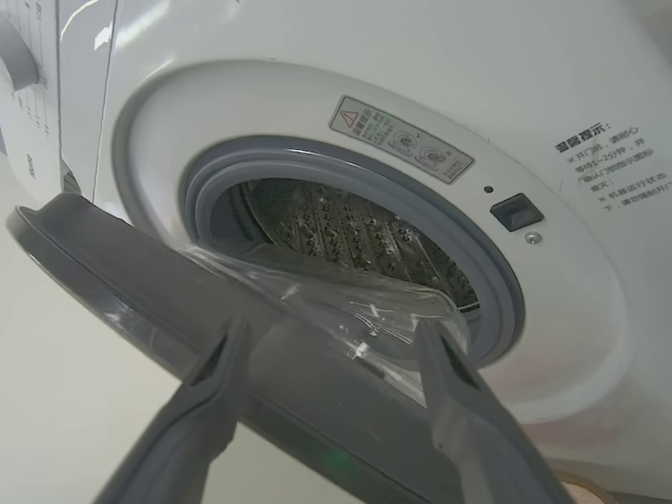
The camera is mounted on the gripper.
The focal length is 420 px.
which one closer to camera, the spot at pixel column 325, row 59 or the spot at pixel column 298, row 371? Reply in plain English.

In the comparison between the spot at pixel column 325, row 59 and the spot at pixel column 298, row 371, the closer to the camera is the spot at pixel column 298, row 371.

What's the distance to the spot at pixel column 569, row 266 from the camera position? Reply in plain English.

The spot at pixel column 569, row 266 is at a depth of 10.2 inches.

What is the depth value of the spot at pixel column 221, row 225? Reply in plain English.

Measured from the camera, the spot at pixel column 221, row 225 is 16.9 inches away.

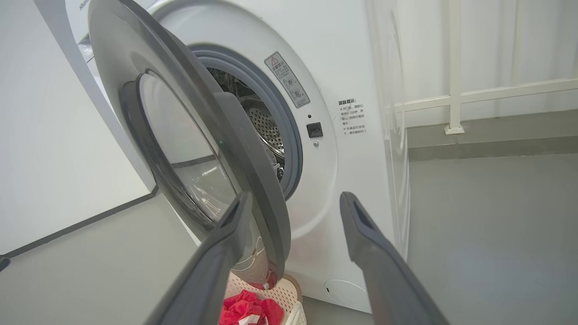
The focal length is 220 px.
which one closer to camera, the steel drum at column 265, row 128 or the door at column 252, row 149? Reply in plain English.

In the comparison between the steel drum at column 265, row 128 and the door at column 252, row 149, the closer to the camera is the door.

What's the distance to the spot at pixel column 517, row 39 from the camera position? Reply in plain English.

The spot at pixel column 517, row 39 is at a depth of 26.8 inches.

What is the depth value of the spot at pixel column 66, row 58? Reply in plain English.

Measured from the camera, the spot at pixel column 66, row 58 is 48.1 inches away.

